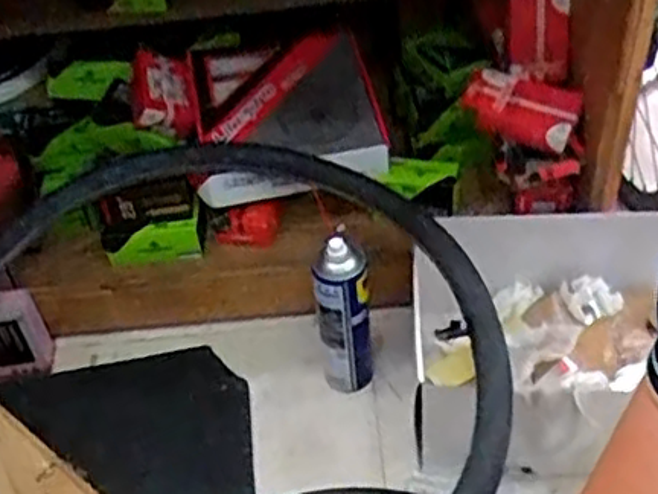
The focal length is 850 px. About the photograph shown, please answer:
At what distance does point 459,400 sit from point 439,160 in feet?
1.210

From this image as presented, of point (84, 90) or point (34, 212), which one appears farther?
point (84, 90)

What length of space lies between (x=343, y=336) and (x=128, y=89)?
49.0 cm

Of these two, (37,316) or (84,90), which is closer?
(37,316)

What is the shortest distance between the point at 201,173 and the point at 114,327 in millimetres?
258

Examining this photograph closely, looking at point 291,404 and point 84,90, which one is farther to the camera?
point 84,90

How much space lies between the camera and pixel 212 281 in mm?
1225

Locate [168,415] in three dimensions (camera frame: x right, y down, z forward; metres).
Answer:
(-0.231, 0.241, 1.219)

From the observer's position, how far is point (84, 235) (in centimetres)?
115.0

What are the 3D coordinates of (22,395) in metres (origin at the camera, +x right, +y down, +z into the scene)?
(-0.426, 0.206, 1.176)

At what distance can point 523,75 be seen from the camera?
1.167 metres

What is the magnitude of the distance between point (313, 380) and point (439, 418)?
226 mm

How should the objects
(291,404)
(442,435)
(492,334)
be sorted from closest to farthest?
(492,334), (442,435), (291,404)

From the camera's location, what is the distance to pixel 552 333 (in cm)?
111.2

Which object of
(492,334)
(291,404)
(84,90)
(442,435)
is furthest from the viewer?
(84,90)

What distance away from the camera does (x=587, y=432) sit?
925mm

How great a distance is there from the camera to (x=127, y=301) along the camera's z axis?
1.198 metres

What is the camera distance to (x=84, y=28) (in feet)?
3.942

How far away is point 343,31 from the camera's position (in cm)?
137.0

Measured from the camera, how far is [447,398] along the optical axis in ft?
3.362

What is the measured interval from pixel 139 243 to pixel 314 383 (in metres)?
0.310

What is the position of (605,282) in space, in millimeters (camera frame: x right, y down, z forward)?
(369, 48, 1144)

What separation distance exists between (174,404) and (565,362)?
0.548 m
